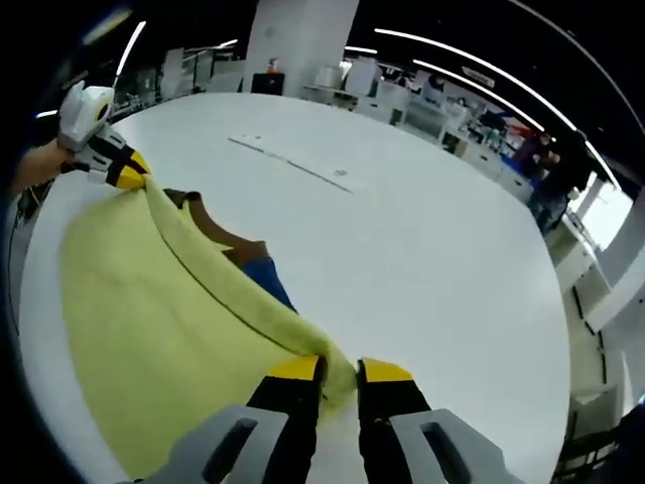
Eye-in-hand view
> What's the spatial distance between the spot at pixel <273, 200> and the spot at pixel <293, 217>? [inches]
1.5 inches
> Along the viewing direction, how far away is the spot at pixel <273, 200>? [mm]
223 millimetres
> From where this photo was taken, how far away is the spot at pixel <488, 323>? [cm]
16.9 centimetres
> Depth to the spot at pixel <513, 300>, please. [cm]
19.8 centimetres
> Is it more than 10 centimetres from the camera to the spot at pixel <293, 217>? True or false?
True
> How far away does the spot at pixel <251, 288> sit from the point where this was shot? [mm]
123 millimetres
